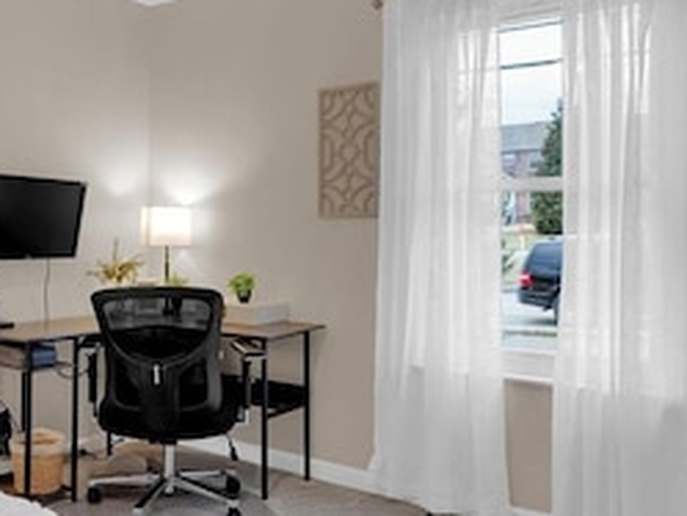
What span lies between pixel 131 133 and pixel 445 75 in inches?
74.9

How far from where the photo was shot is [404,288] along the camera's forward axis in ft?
13.3

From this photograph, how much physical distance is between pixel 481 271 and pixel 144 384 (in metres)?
1.58

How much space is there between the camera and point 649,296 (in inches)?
139

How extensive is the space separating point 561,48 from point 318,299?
64.9 inches

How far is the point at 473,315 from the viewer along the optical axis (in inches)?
153

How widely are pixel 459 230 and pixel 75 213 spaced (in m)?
1.94

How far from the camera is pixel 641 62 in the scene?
139 inches

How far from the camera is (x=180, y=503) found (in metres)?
3.76

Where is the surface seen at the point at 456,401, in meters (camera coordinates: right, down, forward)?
(0.46, 0.64, 3.92)

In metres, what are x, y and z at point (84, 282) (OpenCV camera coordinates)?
(-1.47, 0.14, 4.42)

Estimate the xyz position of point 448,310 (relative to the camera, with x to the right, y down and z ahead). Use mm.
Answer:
(431, 233, 3913)

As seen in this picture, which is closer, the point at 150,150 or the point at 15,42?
the point at 15,42

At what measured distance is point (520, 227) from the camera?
402 centimetres

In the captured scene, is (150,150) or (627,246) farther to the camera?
(150,150)

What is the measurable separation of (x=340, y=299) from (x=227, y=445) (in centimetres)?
110

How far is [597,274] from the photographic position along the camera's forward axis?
362 centimetres

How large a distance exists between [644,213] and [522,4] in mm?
1069

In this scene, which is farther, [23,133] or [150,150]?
[150,150]

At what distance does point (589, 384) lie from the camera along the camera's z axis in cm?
362

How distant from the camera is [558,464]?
3.67 metres
